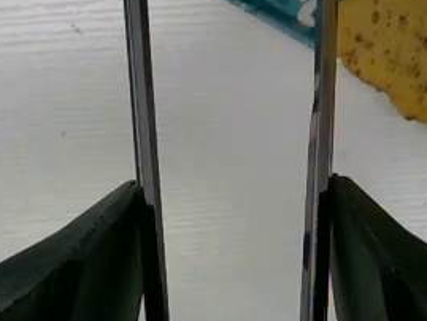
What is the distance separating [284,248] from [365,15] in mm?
121

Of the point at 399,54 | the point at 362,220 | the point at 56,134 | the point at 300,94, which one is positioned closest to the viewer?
the point at 362,220

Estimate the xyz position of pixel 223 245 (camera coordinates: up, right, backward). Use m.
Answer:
(-0.042, 0.005, -0.317)

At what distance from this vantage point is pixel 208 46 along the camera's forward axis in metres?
0.295

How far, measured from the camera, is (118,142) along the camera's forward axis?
31.3 centimetres

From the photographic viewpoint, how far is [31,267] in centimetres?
9.5

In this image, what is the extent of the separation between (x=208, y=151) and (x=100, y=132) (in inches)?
2.13

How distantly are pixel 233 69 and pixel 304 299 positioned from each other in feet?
0.393

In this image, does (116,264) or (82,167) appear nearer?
(116,264)

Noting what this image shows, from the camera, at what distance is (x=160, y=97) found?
0.997 feet

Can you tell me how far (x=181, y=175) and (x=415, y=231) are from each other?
0.116 meters

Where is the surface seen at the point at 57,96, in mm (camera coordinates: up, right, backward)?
(32, -76, -312)

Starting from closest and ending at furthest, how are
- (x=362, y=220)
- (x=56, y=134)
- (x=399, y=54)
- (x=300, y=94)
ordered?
(x=362, y=220) → (x=399, y=54) → (x=300, y=94) → (x=56, y=134)

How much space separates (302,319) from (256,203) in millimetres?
64

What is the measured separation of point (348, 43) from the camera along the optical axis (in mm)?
265

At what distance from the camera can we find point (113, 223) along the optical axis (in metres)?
0.116

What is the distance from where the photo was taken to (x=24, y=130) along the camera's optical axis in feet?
1.047

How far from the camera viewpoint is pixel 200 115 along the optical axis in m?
0.303

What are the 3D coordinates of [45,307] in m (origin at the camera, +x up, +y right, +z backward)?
(-0.018, -0.021, -0.082)

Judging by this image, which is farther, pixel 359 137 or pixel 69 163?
pixel 69 163

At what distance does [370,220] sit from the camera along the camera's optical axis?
4.42 inches

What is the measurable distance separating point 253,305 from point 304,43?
135 millimetres
